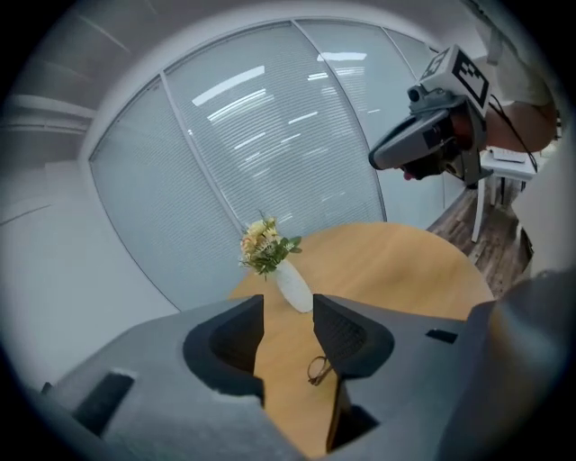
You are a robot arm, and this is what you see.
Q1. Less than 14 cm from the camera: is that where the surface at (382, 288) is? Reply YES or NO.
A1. NO

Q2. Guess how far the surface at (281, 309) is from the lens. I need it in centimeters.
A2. The surface at (281, 309) sits about 43.8 cm away.

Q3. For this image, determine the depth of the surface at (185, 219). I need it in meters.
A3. 0.806 m.

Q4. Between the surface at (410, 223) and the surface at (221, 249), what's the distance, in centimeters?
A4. I'd say 177.1 cm.

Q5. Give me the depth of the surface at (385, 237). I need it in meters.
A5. Maybe 0.497 m.

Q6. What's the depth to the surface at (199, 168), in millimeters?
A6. Maybe 722 mm.

